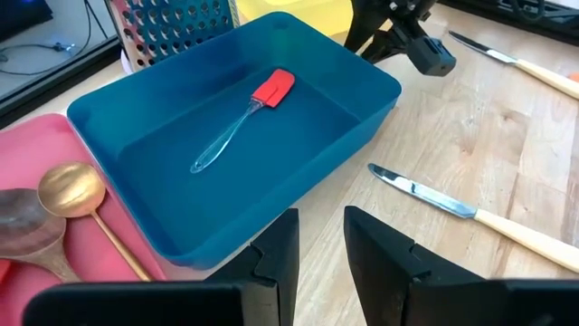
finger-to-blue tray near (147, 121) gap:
0.273 m
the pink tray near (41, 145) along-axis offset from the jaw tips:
0.142 m
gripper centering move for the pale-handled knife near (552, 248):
0.215 m right and 0.097 m down
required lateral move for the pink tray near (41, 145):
left
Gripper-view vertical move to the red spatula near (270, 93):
up
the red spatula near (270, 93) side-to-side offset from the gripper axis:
0.037 m left
